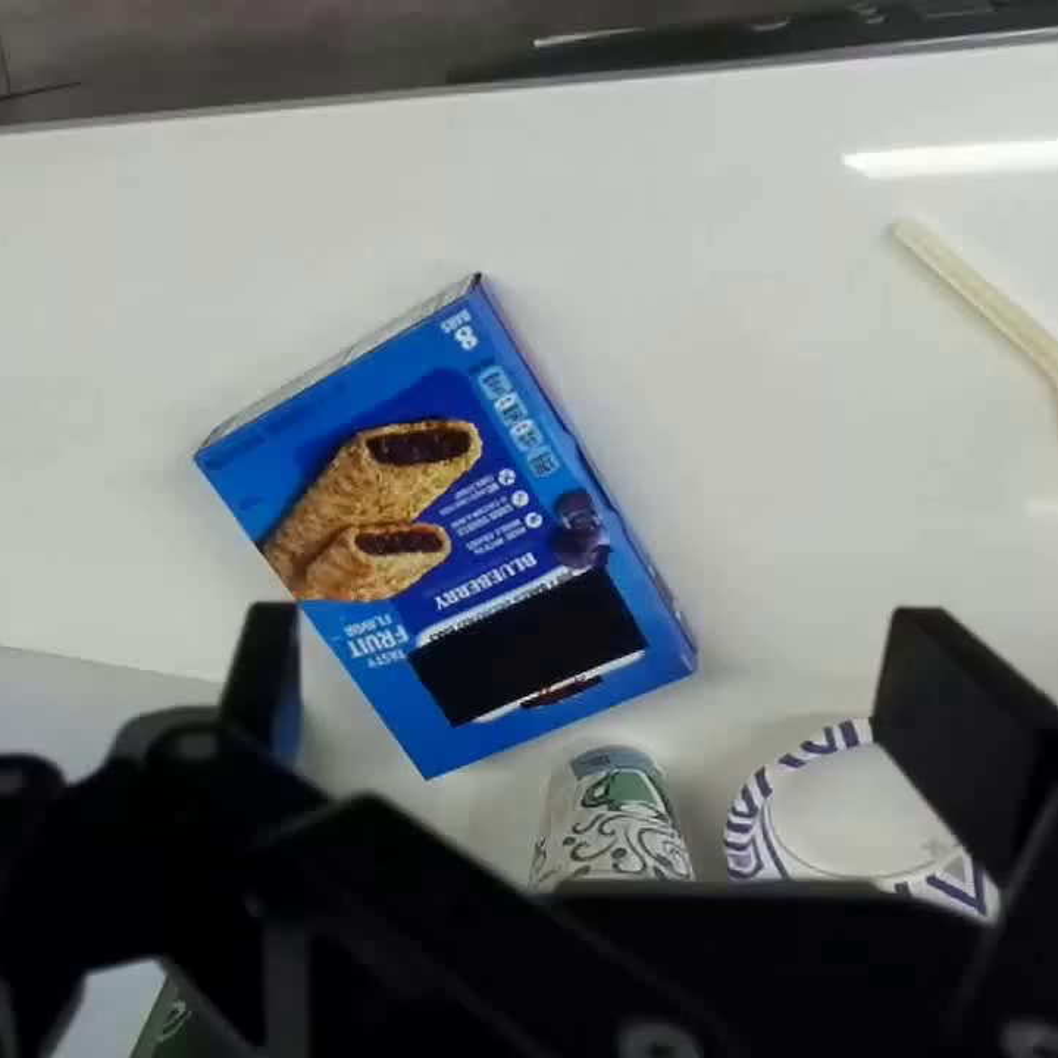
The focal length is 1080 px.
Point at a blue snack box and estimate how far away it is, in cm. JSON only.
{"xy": [447, 515], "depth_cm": 46.4}
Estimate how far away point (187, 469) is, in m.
0.53
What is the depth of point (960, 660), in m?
0.14
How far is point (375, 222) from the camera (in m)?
0.46
